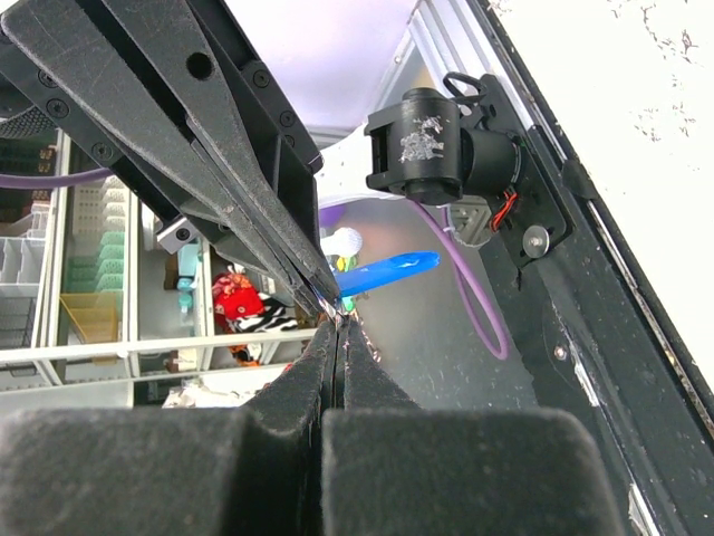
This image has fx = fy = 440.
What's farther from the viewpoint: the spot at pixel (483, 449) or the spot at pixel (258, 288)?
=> the spot at pixel (258, 288)
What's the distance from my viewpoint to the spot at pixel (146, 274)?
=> 232 centimetres
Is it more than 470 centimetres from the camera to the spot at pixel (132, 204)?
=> no
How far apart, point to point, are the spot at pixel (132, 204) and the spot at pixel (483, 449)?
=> 246 centimetres
